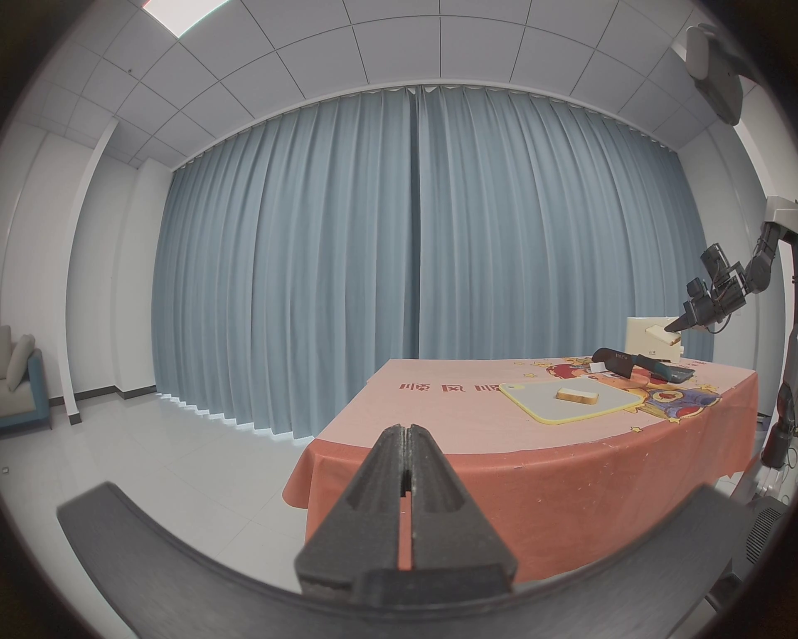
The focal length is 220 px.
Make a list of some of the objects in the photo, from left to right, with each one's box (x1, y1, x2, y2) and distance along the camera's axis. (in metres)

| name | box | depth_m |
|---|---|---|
| blue curtain | [153, 89, 417, 437] | 1.394 |
| white cutting board | [500, 377, 644, 425] | 0.340 |

